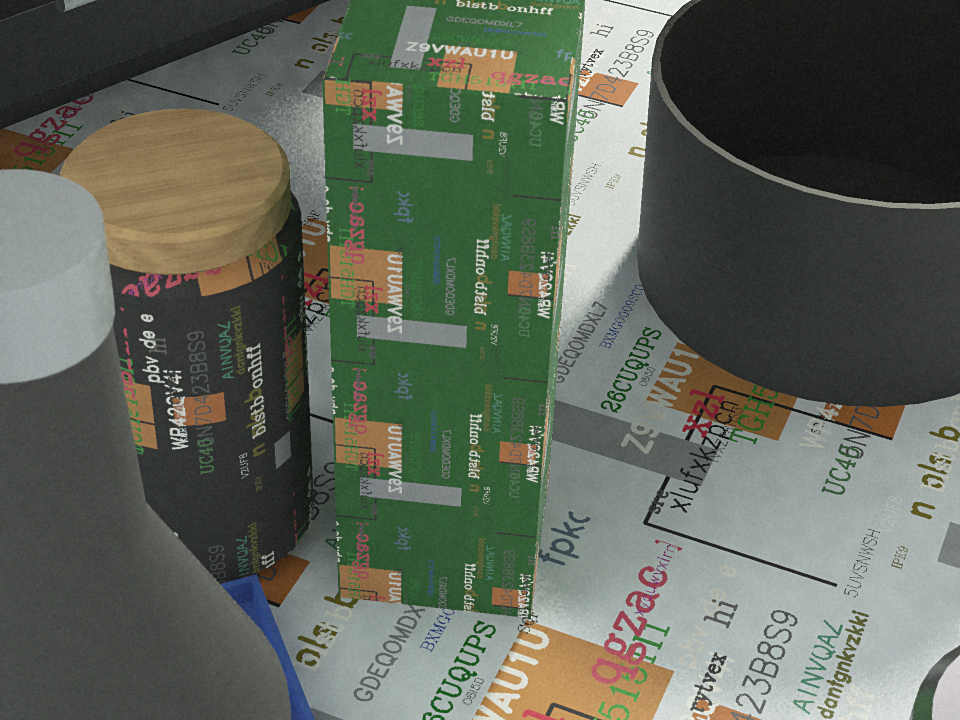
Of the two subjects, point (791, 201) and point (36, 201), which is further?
point (791, 201)

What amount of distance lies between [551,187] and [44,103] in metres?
0.402

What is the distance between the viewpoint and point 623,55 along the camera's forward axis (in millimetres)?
877

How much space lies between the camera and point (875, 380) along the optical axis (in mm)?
683

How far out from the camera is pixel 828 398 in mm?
691

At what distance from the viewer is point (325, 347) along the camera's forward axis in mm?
708

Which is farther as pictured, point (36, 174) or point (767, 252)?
point (767, 252)

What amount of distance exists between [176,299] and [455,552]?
13.0 centimetres

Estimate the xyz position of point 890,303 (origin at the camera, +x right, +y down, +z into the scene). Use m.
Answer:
(0.148, -0.020, 0.657)

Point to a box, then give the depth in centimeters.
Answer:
(447,291), 51.9 centimeters

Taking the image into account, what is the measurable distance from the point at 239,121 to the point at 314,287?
0.182m

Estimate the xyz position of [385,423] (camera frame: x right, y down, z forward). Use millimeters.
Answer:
(-29, 19, 556)

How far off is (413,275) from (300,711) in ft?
0.481

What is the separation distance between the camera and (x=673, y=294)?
0.711 meters

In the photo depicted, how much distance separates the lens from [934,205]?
0.629 meters

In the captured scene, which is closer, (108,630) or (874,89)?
(108,630)

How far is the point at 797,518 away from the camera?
2.120 ft

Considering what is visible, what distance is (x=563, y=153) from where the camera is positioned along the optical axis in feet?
1.586
